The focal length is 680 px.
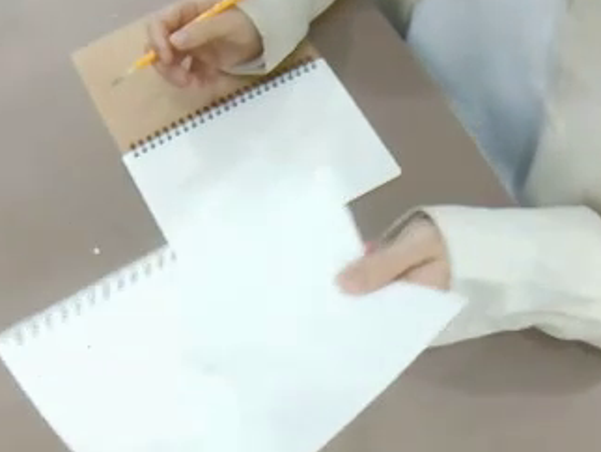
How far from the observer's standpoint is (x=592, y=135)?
0.494m

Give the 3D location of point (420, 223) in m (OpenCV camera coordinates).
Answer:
(0.083, -0.003, 0.466)

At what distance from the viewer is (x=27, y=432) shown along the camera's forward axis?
0.512 metres

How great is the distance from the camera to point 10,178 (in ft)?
1.957

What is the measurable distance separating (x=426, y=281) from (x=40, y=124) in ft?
1.294

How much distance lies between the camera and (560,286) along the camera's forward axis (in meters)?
0.458

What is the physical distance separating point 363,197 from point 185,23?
0.211m

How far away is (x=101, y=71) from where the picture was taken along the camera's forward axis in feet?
2.090

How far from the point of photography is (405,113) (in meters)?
0.620

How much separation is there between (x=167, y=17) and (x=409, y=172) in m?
0.248

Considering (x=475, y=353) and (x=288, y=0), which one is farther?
(x=288, y=0)

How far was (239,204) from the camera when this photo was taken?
1.917 feet

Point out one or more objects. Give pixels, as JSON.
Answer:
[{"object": "paper", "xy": [206, 374]}]

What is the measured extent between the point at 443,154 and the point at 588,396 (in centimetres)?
24.9

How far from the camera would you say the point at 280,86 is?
626 millimetres

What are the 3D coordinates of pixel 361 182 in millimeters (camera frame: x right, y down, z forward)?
(53, -39, 592)

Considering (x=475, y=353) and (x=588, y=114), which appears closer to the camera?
(x=588, y=114)

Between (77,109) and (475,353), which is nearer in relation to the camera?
(475,353)
